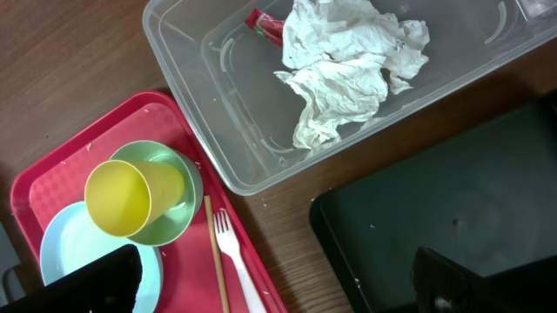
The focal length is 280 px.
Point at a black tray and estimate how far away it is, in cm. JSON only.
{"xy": [461, 201], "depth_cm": 29.2}
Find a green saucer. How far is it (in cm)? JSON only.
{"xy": [165, 229], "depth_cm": 32.5}
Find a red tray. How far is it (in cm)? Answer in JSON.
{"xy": [148, 118], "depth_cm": 35.6}
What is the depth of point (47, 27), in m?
0.381
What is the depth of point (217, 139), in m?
0.252
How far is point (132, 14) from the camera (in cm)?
35.3
